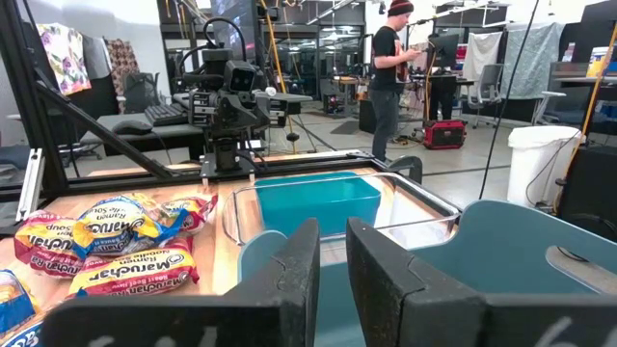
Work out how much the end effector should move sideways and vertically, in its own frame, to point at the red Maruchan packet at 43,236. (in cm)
It's 32.8 centimetres to the left and 14.4 centimetres down.
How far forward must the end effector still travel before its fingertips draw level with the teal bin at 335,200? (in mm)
Looks like 327 millimetres.
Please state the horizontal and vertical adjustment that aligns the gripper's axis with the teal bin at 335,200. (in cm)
The alignment correction needed for the teal bin at 335,200 in the gripper frame is 3.1 centimetres to the right and 14.4 centimetres down.
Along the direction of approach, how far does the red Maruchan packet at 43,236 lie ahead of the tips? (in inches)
8.9 inches more.
